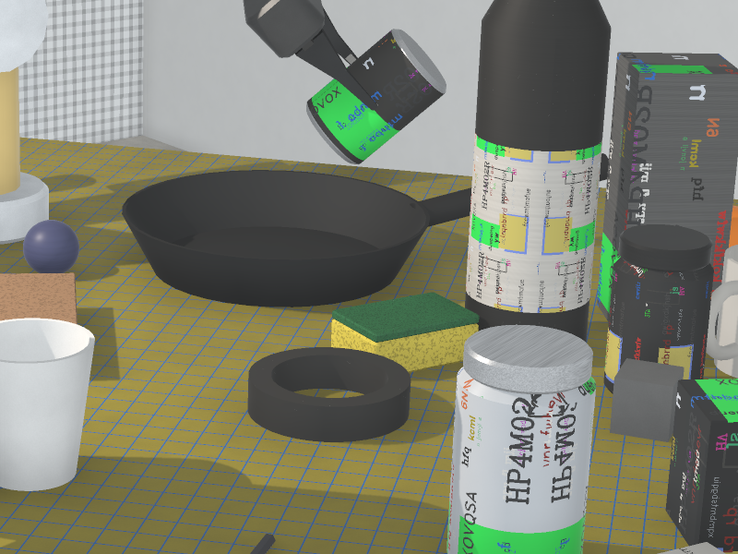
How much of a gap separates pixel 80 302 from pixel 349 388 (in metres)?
0.253

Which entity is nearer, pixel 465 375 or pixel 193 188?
pixel 465 375

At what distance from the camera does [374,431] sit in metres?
1.286

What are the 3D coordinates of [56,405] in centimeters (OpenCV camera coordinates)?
(-18.0, 7.4, 117.4)

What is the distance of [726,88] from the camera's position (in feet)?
4.700

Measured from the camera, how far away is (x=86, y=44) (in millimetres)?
5313

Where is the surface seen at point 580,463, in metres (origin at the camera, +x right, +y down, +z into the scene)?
(0.113, 0.099, 1.085)

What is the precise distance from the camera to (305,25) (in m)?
1.722

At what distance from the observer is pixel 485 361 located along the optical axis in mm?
1066

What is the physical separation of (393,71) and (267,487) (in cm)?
66.1

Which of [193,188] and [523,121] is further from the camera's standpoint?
[193,188]

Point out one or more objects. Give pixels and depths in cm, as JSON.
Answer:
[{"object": "sponge", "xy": [407, 330], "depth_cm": 138.4}, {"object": "ball", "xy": [51, 246], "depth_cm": 153.7}]

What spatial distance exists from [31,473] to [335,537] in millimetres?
184

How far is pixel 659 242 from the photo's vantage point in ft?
4.371

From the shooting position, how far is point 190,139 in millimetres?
5363

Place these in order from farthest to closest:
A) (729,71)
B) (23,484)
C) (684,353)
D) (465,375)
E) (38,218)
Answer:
(38,218) > (729,71) > (684,353) > (23,484) > (465,375)

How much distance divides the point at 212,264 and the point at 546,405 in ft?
1.593

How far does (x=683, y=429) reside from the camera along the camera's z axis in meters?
1.166
